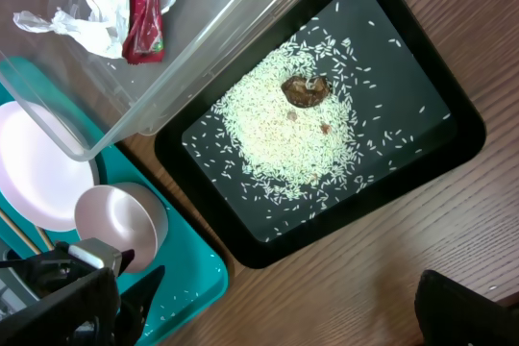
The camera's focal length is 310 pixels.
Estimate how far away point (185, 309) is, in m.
0.45
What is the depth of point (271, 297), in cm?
40.8
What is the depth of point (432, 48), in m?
0.26
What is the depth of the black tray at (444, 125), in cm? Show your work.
Physical size ≈ 28.4 cm
Edges: (195, 204), (433, 48)
Size in pixels = √((433 - 195)² + (204 - 48)²) = 285 px
Depth = focal length × physical size / size in pixels = 310 × 28.4 / 285 = 30.9 cm
